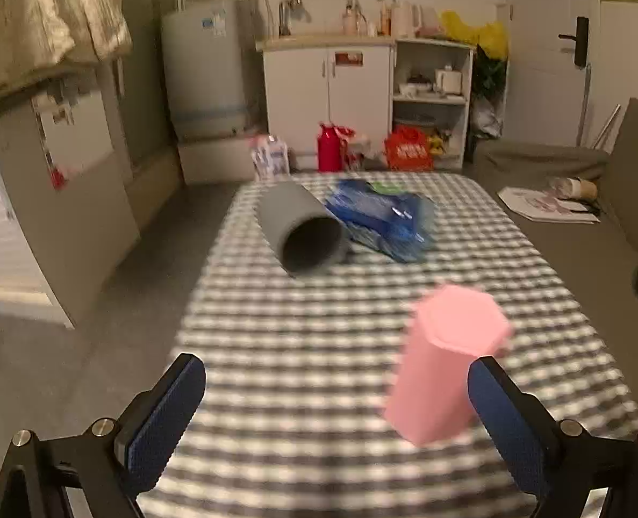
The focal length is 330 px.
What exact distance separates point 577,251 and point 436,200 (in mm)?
546

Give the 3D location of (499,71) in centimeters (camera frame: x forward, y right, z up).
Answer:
(160.2, 111.2, 119.0)

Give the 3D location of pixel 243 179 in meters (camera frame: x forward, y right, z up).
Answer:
(1.879, -0.448, 0.466)

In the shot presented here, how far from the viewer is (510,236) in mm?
370

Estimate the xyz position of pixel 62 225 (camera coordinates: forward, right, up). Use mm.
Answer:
(900, -901, 121)

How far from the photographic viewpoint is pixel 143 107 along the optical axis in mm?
1430

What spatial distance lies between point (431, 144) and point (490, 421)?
2.00 meters

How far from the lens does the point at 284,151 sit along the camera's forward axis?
5.725ft

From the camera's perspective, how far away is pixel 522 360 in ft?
0.74

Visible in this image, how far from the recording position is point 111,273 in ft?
3.92

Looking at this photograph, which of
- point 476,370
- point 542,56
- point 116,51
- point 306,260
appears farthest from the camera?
point 542,56

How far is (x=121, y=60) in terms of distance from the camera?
3.744 feet

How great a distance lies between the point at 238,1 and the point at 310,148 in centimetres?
98.2

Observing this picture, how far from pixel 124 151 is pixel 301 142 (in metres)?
0.99

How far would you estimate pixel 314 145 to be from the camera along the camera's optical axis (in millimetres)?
1851

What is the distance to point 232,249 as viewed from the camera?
377mm

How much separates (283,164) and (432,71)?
3.646 feet

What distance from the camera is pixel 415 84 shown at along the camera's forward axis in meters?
1.77

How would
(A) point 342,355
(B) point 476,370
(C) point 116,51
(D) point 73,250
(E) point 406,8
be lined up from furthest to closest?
(E) point 406,8, (D) point 73,250, (C) point 116,51, (A) point 342,355, (B) point 476,370

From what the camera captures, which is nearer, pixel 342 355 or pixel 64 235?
pixel 342 355

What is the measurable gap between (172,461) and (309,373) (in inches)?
4.82

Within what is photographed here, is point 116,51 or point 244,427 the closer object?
point 244,427

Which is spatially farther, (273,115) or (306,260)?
(273,115)
